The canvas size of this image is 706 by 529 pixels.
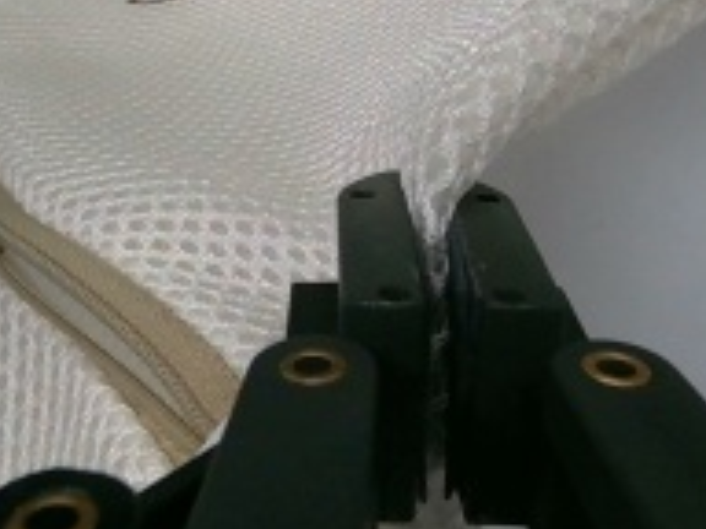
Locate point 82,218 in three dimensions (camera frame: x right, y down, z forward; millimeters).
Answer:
(-43, -7, 127)

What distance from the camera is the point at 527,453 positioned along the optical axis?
79 millimetres

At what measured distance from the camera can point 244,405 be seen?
0.066m

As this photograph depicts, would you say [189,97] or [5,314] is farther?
[189,97]

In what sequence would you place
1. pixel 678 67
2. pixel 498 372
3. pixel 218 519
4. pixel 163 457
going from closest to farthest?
1. pixel 218 519
2. pixel 498 372
3. pixel 163 457
4. pixel 678 67

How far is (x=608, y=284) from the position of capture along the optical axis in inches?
6.36

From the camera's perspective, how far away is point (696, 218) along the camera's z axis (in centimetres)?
16.5

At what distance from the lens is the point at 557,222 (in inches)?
6.72

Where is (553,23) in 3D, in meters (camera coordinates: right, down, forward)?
(0.029, -0.034, 0.112)

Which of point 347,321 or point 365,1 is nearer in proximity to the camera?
point 347,321

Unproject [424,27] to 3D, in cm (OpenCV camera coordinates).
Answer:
(1.8, -5.9, 19.5)

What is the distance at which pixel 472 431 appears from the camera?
80 mm

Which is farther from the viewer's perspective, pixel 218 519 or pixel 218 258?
pixel 218 258

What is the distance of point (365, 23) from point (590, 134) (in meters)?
0.065

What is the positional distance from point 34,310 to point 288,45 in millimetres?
109

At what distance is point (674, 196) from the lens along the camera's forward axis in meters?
0.168

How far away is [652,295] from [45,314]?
0.369ft

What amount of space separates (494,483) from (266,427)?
2.8cm

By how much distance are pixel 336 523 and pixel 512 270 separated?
0.122 ft

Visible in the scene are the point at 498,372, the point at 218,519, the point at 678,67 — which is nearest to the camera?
the point at 218,519

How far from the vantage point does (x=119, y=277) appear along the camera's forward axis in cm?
11.8

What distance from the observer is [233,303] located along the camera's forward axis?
109 millimetres
